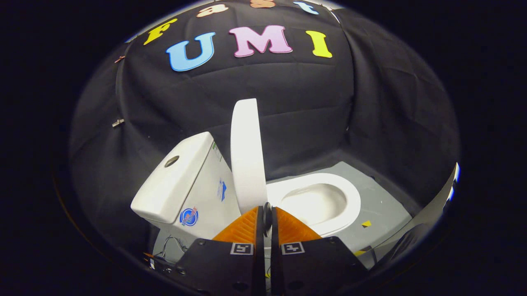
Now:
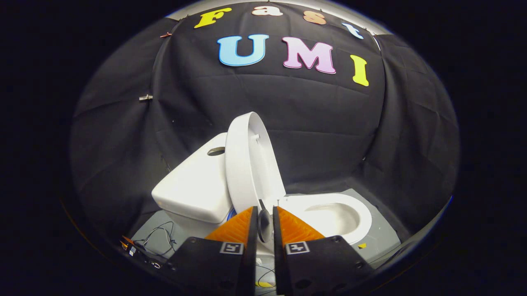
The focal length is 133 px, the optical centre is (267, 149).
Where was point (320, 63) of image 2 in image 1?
[274, 45]
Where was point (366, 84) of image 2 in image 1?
[329, 55]
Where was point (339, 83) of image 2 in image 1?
[299, 59]
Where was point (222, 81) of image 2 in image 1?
[180, 87]
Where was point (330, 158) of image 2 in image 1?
[310, 136]
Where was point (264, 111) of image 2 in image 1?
[227, 105]
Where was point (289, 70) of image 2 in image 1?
[242, 59]
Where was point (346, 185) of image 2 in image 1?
[335, 159]
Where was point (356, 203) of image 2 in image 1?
[343, 180]
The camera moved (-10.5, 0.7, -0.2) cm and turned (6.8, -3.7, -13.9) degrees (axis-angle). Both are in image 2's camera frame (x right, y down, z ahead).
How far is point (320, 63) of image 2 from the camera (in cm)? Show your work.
Match in image 1: (274, 45)
Lens distortion: too large to triangulate
Depth by eye ≈ 62.7 cm
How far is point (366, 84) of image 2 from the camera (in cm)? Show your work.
Match in image 1: (329, 55)
Lens distortion: too large to triangulate
Depth by eye ≈ 66.7 cm
